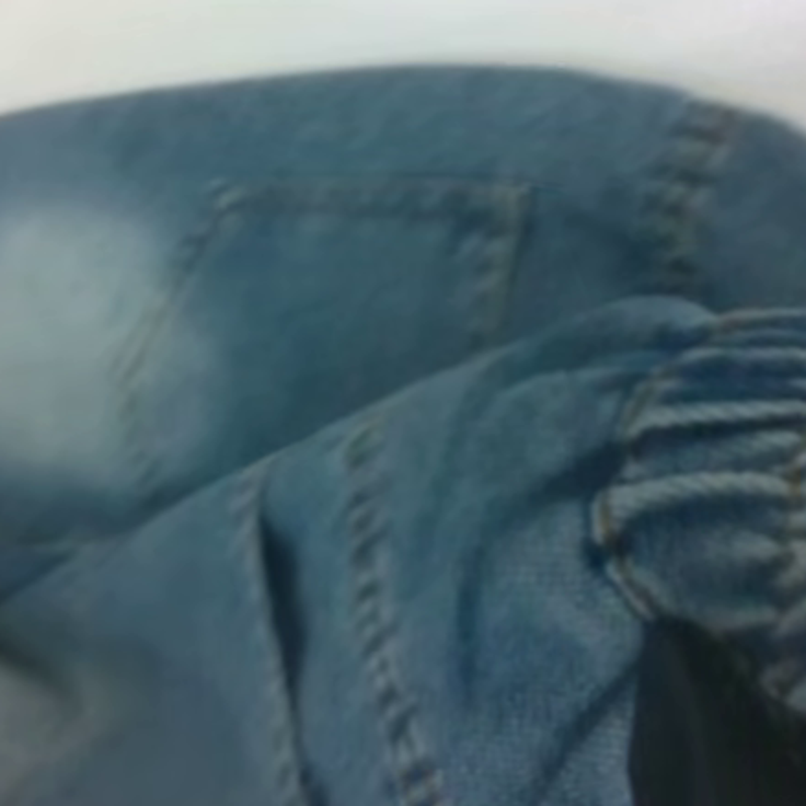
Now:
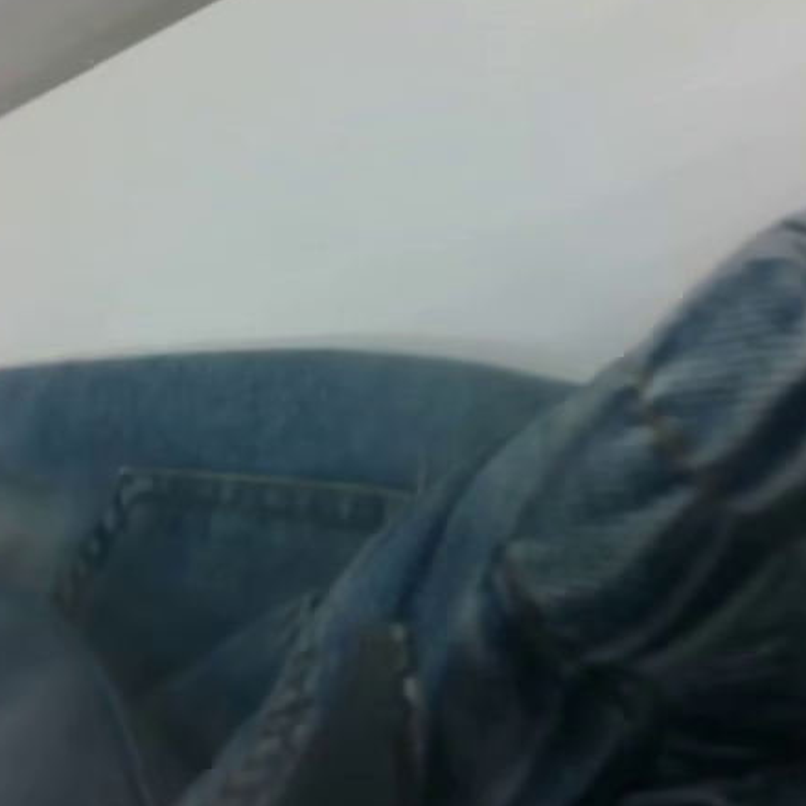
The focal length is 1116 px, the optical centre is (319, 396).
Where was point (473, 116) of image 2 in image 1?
out of view
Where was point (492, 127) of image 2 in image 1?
out of view
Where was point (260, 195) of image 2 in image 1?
out of view
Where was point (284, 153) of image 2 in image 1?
out of view
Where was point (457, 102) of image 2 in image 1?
out of view
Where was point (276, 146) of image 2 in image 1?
out of view
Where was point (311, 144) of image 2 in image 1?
out of view
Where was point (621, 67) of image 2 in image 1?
out of view
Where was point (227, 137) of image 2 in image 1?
out of view
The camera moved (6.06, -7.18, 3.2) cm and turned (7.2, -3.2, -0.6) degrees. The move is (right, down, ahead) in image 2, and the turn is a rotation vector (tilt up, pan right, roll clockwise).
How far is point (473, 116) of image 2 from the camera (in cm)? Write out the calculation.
Match in image 1: out of view, so can't triangulate
Depth by eye ≈ 24.8 cm
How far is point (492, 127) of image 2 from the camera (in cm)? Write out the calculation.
Match in image 1: out of view, so can't triangulate
Depth by eye ≈ 24.3 cm
